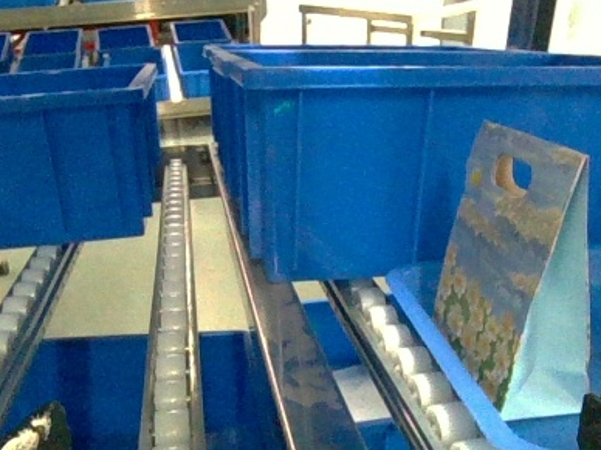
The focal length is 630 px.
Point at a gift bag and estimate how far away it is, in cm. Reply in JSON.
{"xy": [513, 300], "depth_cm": 35.1}
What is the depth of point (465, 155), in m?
0.500
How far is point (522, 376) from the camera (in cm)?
35.9
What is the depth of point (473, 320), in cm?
39.8
